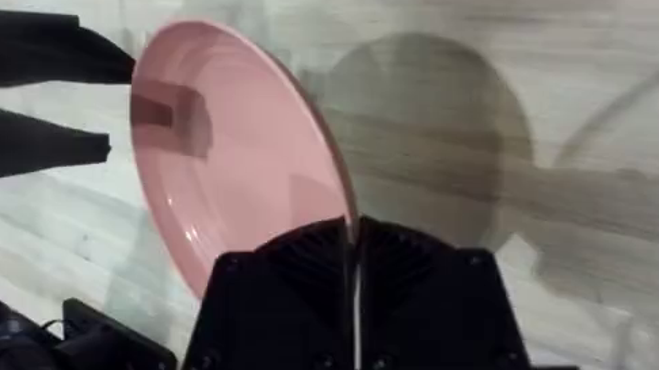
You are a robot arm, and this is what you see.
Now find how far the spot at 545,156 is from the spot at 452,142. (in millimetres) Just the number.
63
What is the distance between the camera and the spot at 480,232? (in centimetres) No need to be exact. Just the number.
34
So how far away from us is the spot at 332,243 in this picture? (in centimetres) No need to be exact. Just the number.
17
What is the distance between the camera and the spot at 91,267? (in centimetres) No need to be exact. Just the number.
62
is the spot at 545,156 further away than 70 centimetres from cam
no
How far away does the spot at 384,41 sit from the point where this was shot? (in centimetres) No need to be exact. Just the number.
36
